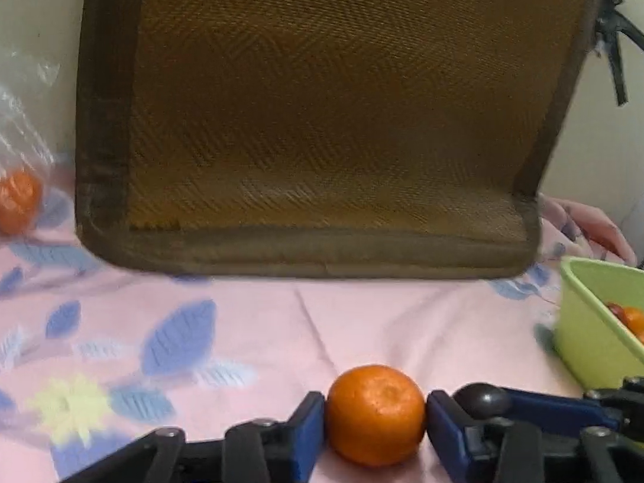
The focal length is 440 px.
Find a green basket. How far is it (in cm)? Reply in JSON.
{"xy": [599, 351], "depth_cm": 23.2}
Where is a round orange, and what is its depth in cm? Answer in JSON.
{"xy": [372, 404], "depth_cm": 14.7}
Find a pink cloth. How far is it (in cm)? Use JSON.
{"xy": [41, 356], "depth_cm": 13.6}
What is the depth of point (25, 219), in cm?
18.4
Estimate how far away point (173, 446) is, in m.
0.087
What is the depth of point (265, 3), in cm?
20.7
